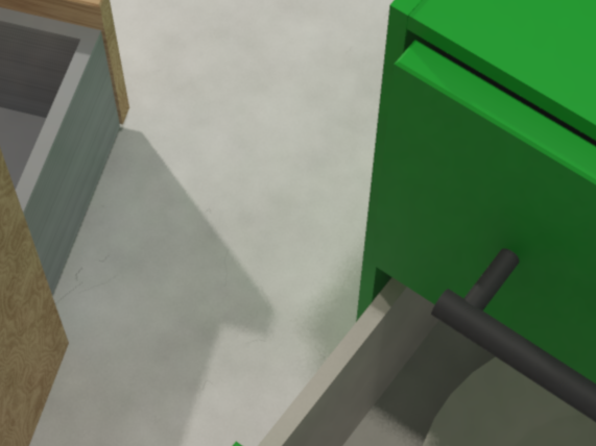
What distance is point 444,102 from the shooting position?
16.96 inches

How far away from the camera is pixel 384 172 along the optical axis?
1.607 ft

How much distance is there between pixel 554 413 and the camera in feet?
2.222

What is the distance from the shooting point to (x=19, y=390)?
0.645m

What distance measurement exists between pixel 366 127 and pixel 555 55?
0.359 m

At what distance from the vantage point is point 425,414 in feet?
2.239

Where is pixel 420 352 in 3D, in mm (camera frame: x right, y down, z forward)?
(64, 68, 699)

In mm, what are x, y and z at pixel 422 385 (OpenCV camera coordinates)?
(64, 84, 690)

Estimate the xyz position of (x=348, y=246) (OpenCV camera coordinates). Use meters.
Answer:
(0.028, 0.013, 0.741)

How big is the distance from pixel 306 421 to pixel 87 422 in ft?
0.541

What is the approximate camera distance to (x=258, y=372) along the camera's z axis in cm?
70.4

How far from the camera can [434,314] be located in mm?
465

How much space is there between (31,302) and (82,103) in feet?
0.377

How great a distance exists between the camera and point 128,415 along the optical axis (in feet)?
2.270

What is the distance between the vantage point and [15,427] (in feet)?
2.140
